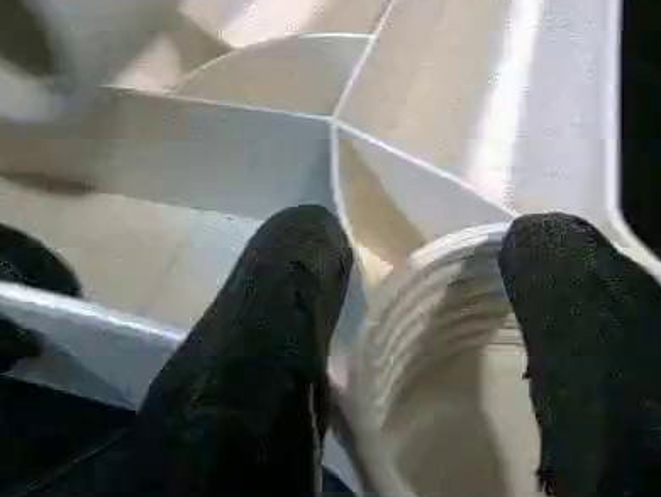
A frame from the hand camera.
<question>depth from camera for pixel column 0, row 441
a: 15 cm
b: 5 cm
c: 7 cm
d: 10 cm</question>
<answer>a</answer>
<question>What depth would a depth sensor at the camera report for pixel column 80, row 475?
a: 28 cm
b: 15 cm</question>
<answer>b</answer>
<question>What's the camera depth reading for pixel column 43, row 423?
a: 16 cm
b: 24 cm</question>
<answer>a</answer>
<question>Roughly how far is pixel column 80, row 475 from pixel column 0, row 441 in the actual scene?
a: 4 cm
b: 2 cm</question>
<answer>b</answer>
